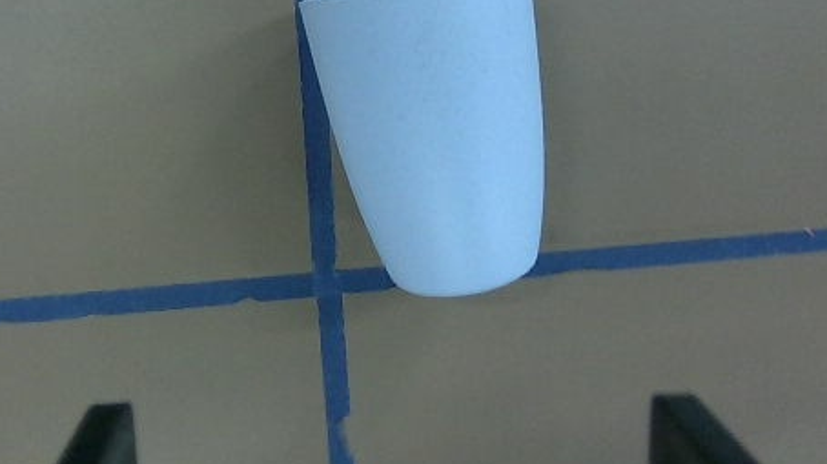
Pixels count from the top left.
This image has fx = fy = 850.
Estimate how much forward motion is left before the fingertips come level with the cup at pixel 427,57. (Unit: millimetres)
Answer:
roughly 100 mm
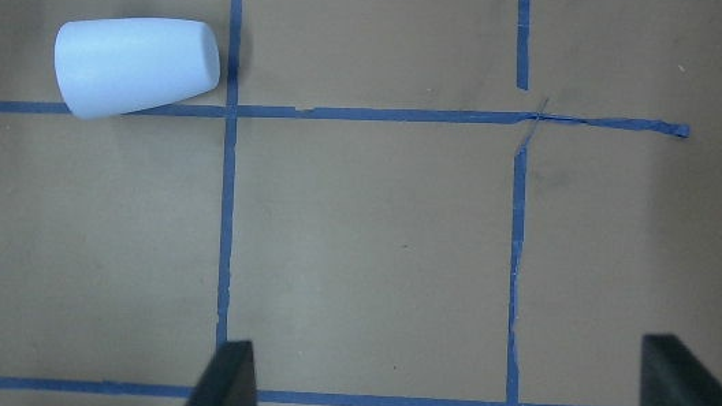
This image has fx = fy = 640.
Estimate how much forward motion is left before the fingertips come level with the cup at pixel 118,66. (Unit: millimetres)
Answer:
roughly 317 mm
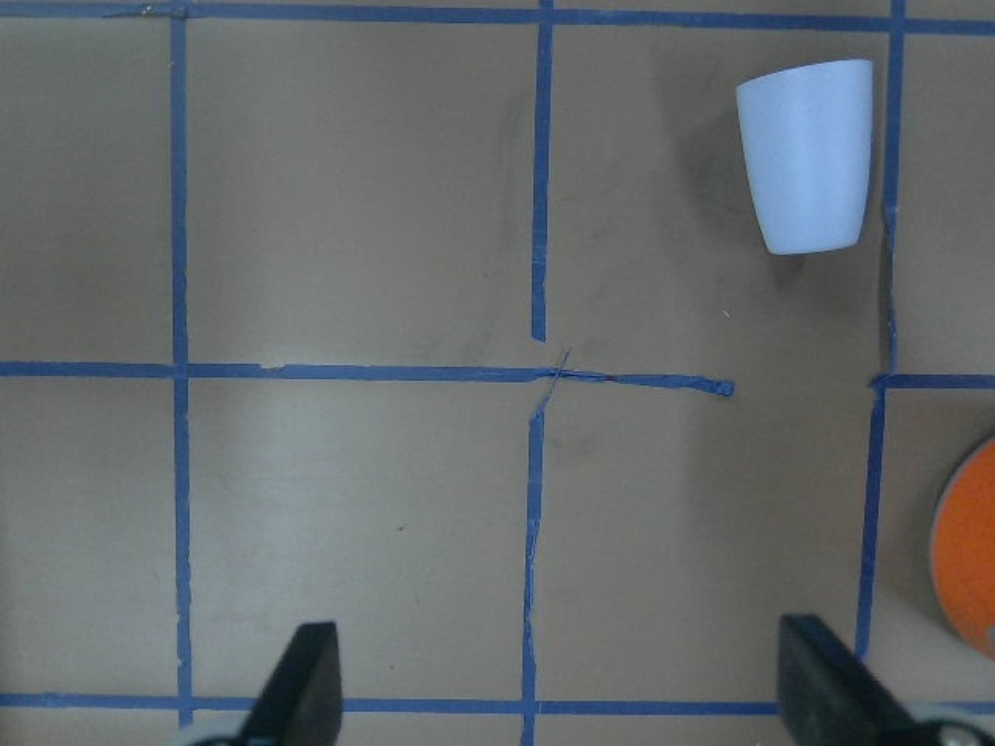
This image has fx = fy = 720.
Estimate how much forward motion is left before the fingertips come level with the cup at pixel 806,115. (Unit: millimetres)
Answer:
roughly 281 mm
